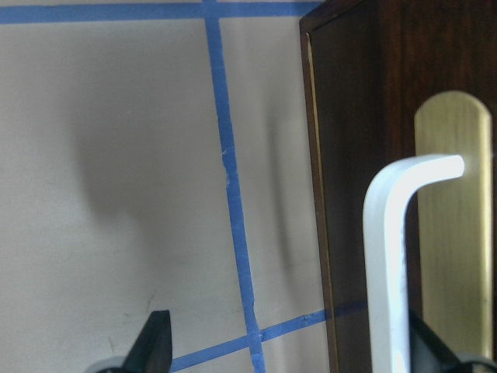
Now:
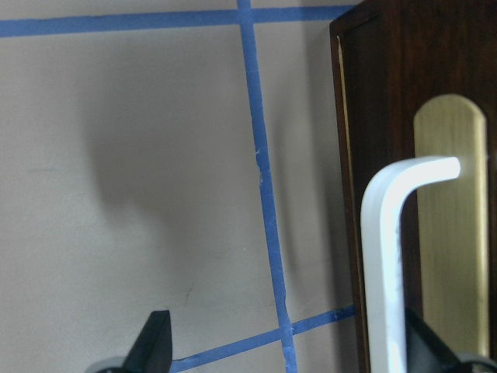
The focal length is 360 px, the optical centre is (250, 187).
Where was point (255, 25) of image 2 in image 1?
[220, 19]
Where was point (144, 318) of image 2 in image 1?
[103, 327]
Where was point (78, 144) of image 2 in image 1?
[28, 143]
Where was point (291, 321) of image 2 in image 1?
[260, 327]
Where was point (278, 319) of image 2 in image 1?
[246, 326]
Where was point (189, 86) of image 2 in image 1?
[150, 83]
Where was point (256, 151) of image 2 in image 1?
[222, 152]
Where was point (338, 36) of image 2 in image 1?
[307, 33]
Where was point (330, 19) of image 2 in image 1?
[300, 15]
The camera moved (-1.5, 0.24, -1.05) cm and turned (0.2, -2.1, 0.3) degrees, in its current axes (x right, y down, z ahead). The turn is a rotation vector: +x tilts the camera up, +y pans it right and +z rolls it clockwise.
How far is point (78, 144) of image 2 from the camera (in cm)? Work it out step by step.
In image 1: (28, 143)
Lens distortion: small
Without the rotation = (28, 143) rotated by (-0.2, 2.1, -0.3) degrees = (46, 146)
Shift in x = 46 - 78 = -32 px
Pixels from centre = 46 - 250 = -204 px
Depth = (focal length · move right - pixels from centre · move ahead) / shift = (360 · (-1.5) - (-204) · (-1.05)) / (-32) = (-540 - 214.2) / (-32) = -754.2 / (-32) = 23.6 cm
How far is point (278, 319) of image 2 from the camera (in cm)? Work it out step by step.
In image 1: (246, 326)
Lens distortion: small
Without the rotation = (246, 326) rotated by (-0.2, 2.1, -0.3) degrees = (260, 327)
Shift in x = 260 - 278 = -18 px
Pixels from centre = 260 - 250 = 10 px
Depth = (focal length · move right - pixels from centre · move ahead) / shift = (360 · (-1.5) - 10 · (-1.05)) / (-18) = (-540 - (-10.5)) / (-18) = -529.5 / (-18) = 29.4 cm
